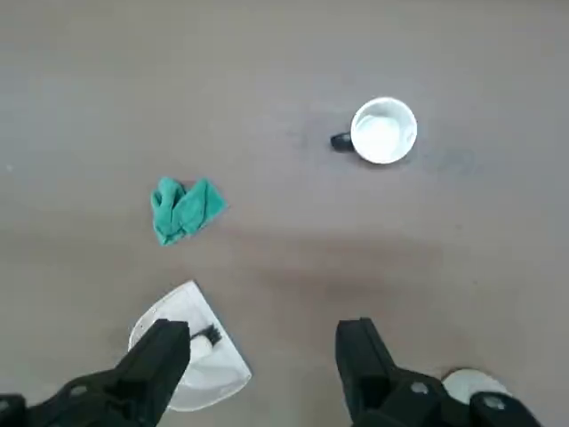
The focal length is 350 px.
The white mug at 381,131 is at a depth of 22.6 in.
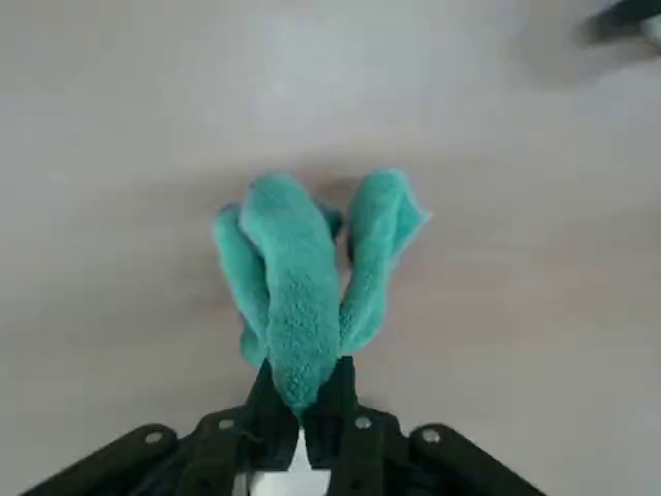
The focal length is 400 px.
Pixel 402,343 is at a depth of 14.4 in.
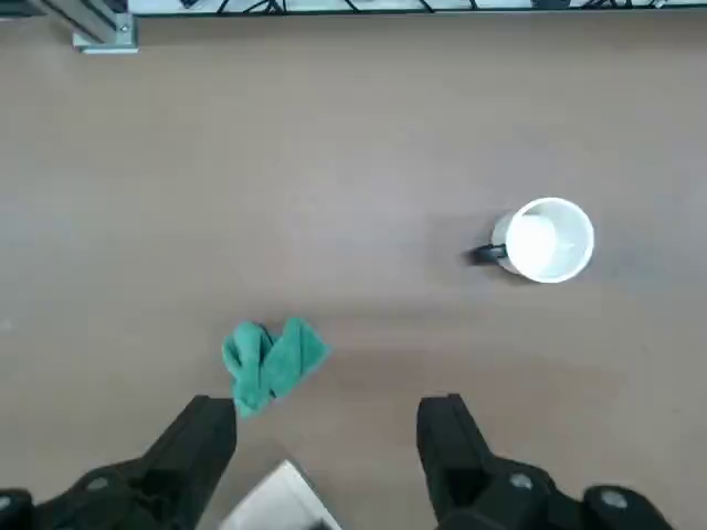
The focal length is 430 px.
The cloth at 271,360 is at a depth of 21.4 in.
